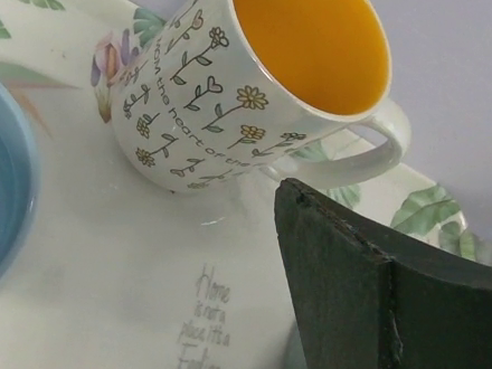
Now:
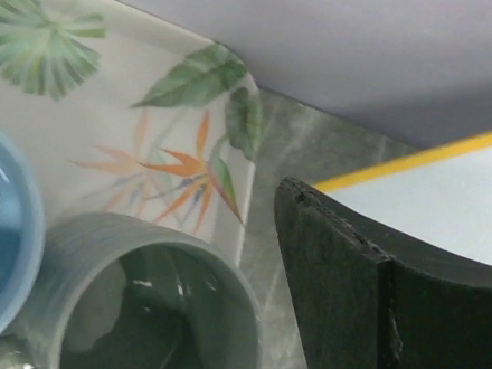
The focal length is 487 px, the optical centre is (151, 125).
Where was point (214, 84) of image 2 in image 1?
[429, 216]
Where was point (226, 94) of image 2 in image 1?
[438, 225]
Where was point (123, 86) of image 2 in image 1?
[377, 214]
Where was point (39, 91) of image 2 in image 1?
hidden
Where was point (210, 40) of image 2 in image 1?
[435, 183]
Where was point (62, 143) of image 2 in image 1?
hidden
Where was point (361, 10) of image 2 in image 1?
out of view
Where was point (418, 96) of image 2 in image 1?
out of view
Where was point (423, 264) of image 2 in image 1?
on the gripper
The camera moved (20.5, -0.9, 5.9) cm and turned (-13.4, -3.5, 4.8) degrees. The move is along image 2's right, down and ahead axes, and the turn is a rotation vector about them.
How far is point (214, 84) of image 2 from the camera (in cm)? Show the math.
Match in image 1: (429, 216)
Lens distortion: small
With the camera's turn undone = (429, 216) rotated by (13.4, 3.5, -4.8) degrees = (469, 77)
Parallax in x = 469 - 214 = 255 px
Pixels from centre = 469 - 151 = 318 px
Depth = (focal length · move right - pixels from centre · move ahead) / parallax = (487 · 20.5 - 318 · 5.9) / 255 = (9983.5 - 1876.2) / 255 = 8107.3 / 255 = 31.8 cm
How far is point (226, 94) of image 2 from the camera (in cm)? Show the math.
Match in image 1: (438, 225)
Lens distortion: small
With the camera's turn undone = (438, 225) rotated by (13.4, 3.5, -4.8) degrees = (478, 85)
Parallax in x = 478 - 226 = 252 px
Pixels from centre = 478 - 151 = 327 px
Depth = (focal length · move right - pixels from centre · move ahead) / parallax = (487 · 20.5 - 327 · 5.9) / 252 = (9983.5 - 1929.3) / 252 = 8054.2 / 252 = 32.0 cm
